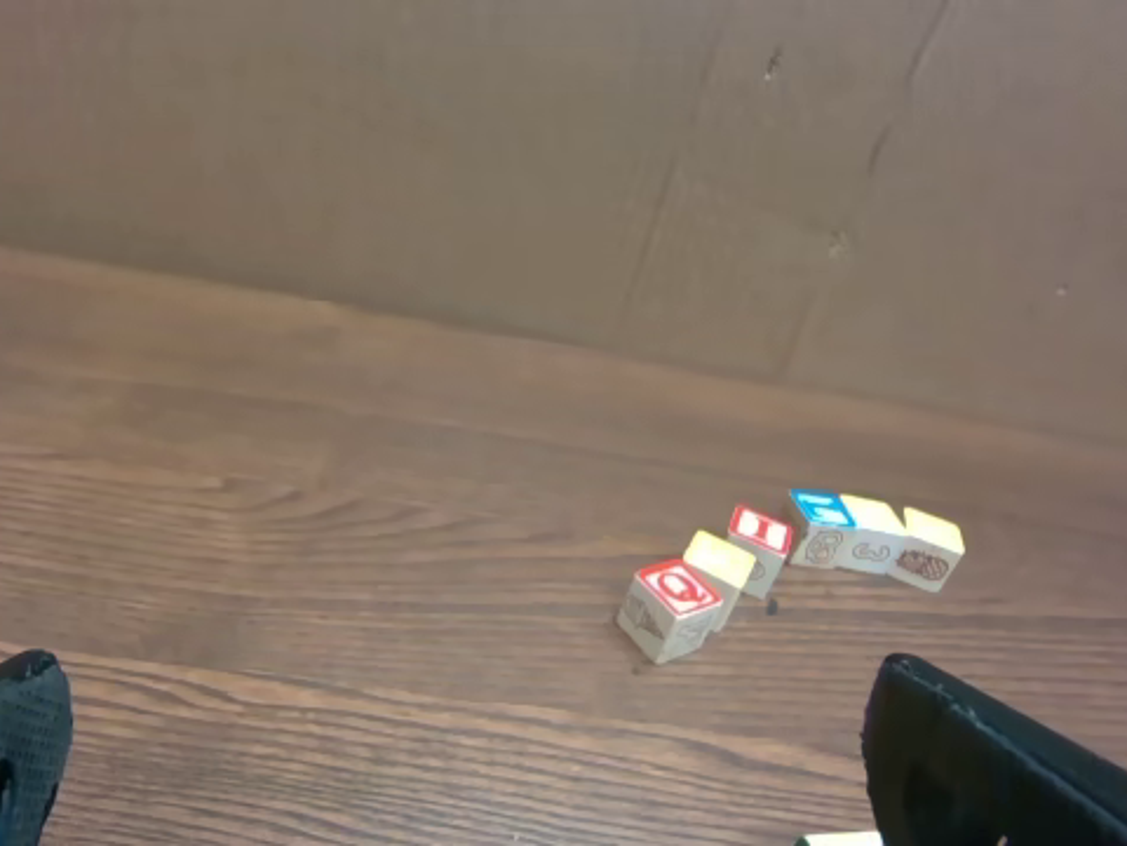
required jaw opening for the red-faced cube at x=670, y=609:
4.0 centimetres
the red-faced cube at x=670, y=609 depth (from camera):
32.2 centimetres
